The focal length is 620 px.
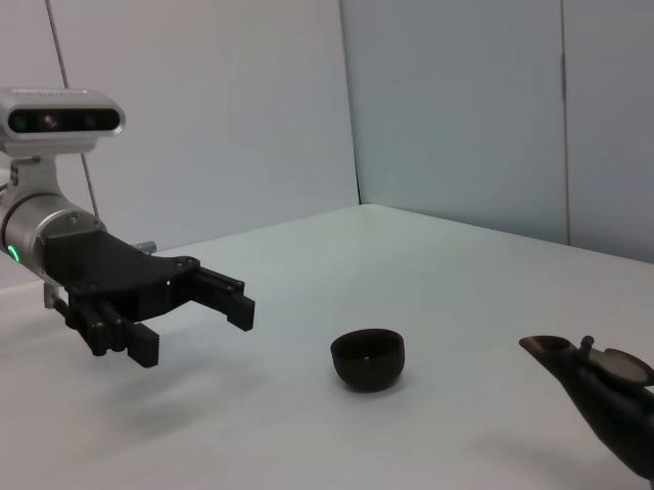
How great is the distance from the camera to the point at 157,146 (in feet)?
2.716

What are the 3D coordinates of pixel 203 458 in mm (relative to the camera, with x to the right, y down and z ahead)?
(-77, 126, 368)

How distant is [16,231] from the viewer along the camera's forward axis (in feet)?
1.477

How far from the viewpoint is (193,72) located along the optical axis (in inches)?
32.74

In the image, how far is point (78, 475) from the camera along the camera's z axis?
367mm

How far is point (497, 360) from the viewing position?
44.7 centimetres

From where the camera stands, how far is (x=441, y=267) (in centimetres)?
65.9

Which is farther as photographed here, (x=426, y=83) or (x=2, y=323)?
(x=426, y=83)

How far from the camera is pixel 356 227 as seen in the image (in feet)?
2.876

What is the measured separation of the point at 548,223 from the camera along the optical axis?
0.729 meters

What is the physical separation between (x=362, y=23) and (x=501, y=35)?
25.2cm

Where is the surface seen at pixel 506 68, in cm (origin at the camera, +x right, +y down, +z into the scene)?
(19.8, -20.4, 71.6)

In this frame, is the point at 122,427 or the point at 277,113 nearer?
the point at 122,427

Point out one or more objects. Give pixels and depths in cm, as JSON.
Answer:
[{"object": "teacup", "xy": [368, 357], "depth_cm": 44.6}]

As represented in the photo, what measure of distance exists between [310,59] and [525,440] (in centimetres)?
69.4

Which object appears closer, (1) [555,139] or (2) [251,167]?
(1) [555,139]

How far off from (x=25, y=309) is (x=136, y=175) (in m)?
0.231

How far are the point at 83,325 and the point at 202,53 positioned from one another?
550mm
